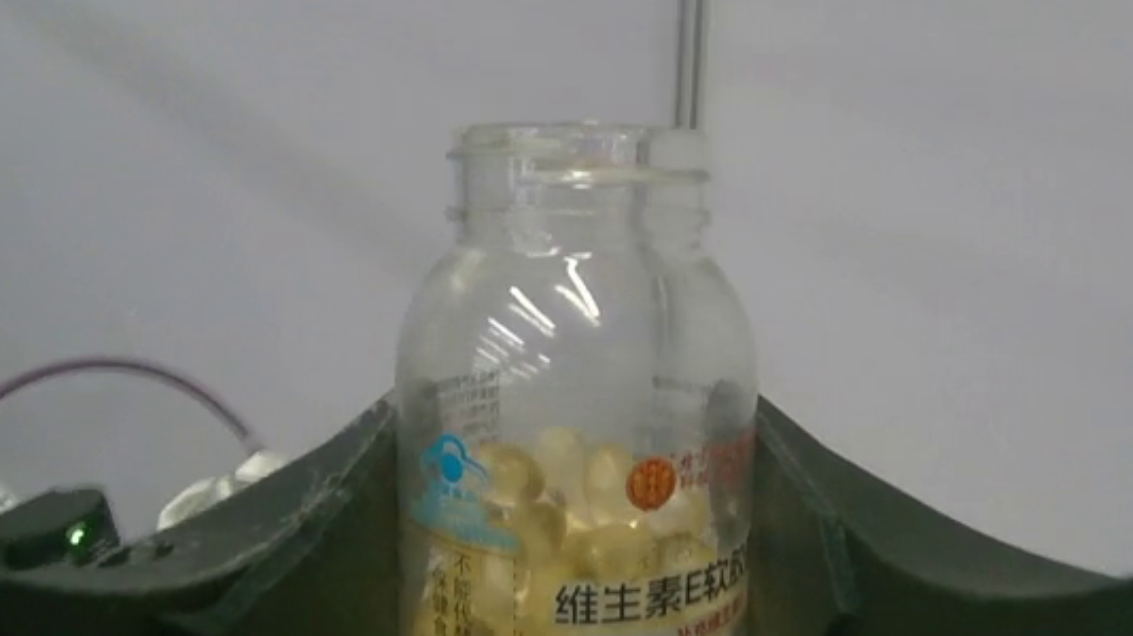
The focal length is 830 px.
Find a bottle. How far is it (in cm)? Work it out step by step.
Pixel: (578, 355)
Edges: (399, 461), (750, 461)
Apparent span = 750 - 399 = 351 px
Physical span: about 4.5 cm
Distance = focal length * physical span / apparent span = 830 * 4.5 / 351 = 10.6 cm
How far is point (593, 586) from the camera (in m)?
0.10
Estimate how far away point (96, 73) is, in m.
0.88
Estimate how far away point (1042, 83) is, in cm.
57.7
